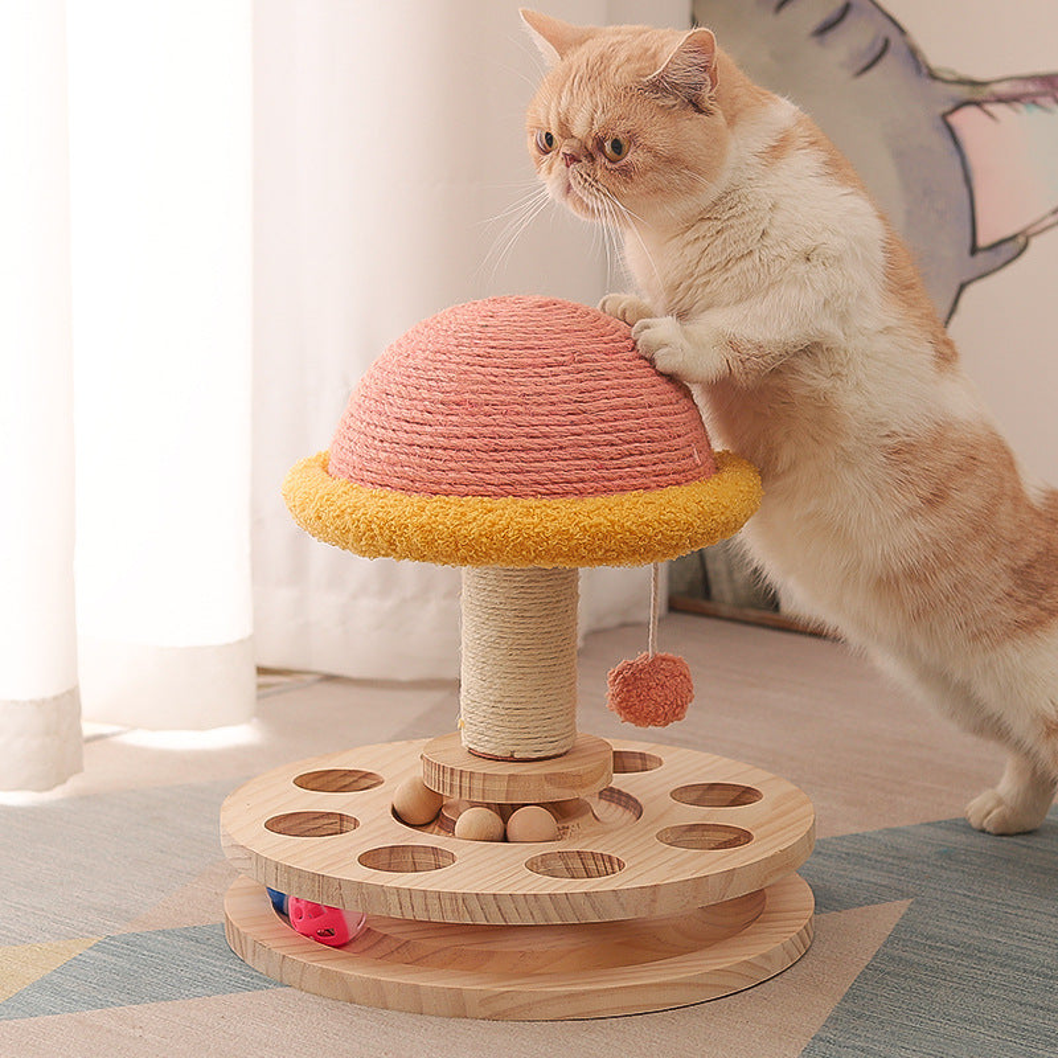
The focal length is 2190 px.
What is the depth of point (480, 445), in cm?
118.1
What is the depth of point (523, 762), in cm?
128.1
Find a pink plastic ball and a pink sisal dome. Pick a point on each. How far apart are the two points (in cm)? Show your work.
Pink plastic ball: at (325, 922), depth: about 123.1 cm
Pink sisal dome: at (519, 409), depth: about 118.6 cm
Gap in the image plane: about 30.7 cm
Depth gap = 123.1 - 118.6 = 4.5 cm
Distance = sqrt(gap in the image plane^2 + depth gap^2) = sqrt(30.7^2 + 4.5^2) = 31.0 cm
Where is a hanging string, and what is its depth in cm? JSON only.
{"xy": [651, 677], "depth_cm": 128.9}
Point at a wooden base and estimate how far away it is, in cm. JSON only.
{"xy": [527, 905], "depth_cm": 116.3}
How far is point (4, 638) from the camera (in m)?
1.467
